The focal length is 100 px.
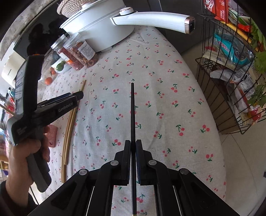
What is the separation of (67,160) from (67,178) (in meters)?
0.048

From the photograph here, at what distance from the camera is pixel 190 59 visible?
0.496 m

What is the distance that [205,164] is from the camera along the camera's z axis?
0.112 m

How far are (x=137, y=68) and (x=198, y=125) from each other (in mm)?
172

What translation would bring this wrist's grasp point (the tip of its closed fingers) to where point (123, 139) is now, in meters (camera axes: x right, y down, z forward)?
(-0.020, 0.003, 0.044)

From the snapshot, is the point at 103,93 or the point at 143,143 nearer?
the point at 143,143

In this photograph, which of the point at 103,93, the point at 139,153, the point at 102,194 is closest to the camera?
the point at 102,194

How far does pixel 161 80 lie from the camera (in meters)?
0.185

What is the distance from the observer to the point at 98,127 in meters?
0.197

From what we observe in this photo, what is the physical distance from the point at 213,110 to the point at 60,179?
0.580m

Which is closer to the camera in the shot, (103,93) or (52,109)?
(52,109)

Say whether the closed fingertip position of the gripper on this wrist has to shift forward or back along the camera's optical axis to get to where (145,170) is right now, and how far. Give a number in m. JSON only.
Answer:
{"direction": "back", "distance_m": 0.059}

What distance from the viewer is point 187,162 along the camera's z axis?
0.124 meters

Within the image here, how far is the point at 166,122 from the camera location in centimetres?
15.8

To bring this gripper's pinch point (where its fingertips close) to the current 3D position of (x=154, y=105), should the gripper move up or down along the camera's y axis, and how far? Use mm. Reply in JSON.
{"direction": "up", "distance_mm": 56}

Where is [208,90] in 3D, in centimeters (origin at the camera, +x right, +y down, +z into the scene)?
(28.2, -9.9, 30.5)

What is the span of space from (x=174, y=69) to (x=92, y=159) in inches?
9.65

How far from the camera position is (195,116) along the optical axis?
5.58 inches

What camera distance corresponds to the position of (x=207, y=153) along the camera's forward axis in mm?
117

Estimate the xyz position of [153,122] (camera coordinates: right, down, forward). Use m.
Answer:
(0.032, 0.008, 0.166)

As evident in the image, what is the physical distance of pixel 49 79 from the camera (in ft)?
1.163

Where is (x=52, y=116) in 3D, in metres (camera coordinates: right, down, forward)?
(-0.102, -0.001, 0.100)

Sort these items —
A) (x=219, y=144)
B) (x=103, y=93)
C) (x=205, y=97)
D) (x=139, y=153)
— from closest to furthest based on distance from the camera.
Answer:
(x=139, y=153) → (x=219, y=144) → (x=103, y=93) → (x=205, y=97)

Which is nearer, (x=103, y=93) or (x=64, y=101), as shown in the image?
(x=64, y=101)

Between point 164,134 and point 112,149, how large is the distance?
0.094 meters

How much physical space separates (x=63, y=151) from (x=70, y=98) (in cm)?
16.2

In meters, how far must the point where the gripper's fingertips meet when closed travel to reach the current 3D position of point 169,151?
0.055
